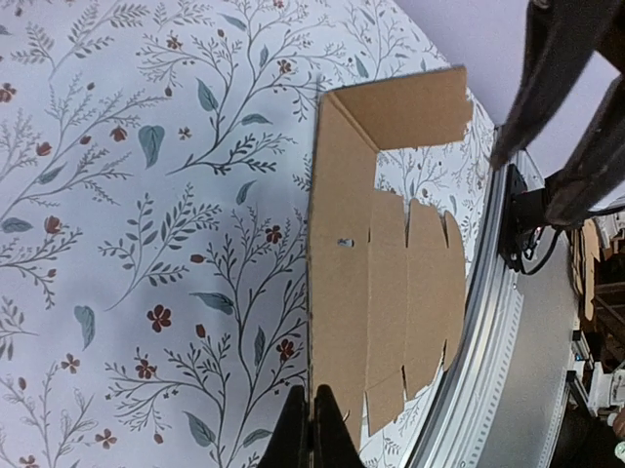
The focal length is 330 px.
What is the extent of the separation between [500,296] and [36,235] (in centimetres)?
52.9

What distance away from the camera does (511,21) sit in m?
0.416

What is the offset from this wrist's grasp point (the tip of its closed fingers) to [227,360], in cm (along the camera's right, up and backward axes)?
(-5.8, -3.9, -12.2)

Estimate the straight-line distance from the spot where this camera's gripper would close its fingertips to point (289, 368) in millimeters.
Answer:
156

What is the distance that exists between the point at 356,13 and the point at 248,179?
298 mm

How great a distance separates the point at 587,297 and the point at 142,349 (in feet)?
3.431

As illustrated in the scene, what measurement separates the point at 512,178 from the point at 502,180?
1.21 inches

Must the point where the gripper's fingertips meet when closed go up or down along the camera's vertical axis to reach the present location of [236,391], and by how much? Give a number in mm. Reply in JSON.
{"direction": "down", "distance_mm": 63}

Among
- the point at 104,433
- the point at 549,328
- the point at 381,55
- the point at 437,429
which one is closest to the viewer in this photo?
the point at 104,433

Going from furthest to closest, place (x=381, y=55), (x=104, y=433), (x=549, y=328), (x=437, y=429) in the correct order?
(x=549, y=328), (x=381, y=55), (x=437, y=429), (x=104, y=433)

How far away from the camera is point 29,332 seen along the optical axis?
5.82 inches

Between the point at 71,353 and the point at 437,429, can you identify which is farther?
the point at 437,429

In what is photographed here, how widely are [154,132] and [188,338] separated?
0.484 feet

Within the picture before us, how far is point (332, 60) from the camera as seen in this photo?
0.328 metres

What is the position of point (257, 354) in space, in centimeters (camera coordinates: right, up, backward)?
(-3.8, -9.1, -22.7)

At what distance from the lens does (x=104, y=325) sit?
177 mm

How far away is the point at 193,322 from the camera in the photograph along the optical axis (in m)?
0.209

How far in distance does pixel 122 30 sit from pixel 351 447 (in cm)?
30.5

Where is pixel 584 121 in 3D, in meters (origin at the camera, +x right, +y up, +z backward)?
(0.540, 0.211, -0.478)

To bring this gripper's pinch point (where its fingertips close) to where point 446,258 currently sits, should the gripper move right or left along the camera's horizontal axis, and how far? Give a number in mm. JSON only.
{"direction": "right", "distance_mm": 156}

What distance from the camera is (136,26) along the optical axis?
21.7 centimetres

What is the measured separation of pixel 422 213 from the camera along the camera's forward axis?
0.348 m

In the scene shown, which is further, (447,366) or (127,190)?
(447,366)

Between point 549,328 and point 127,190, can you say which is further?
point 549,328

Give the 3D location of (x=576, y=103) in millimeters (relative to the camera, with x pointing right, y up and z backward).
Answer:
(503, 236, -458)

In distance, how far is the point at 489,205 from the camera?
0.454 meters

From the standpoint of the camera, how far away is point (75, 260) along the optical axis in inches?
6.84
